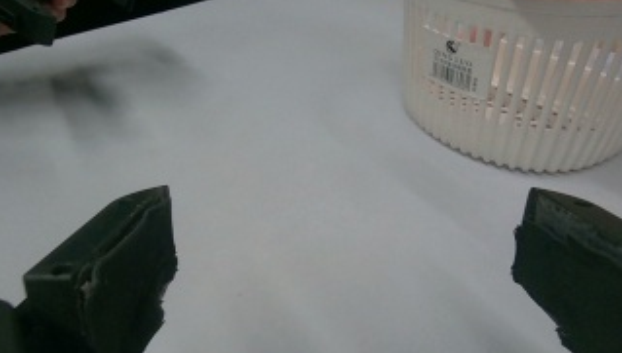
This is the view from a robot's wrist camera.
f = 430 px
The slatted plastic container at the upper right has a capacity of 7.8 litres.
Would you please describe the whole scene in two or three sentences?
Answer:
A pale, slatted plastic basket with a barcode label stands on a plain white surface at the upper right. Two dark gripper fingers reach in from the lower left and lower right, with empty surface between them. At the upper left there is a dark edge, part of another dark object and a soft shadow.
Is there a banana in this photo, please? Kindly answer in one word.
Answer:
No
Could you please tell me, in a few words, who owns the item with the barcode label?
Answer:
Sorry, the photo can't show that.
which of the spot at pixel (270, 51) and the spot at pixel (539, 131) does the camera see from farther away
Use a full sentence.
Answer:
When the spot at pixel (270, 51) and the spot at pixel (539, 131) are compared by camera distance, the farther is the spot at pixel (270, 51).
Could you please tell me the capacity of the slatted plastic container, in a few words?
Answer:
7.8 litres
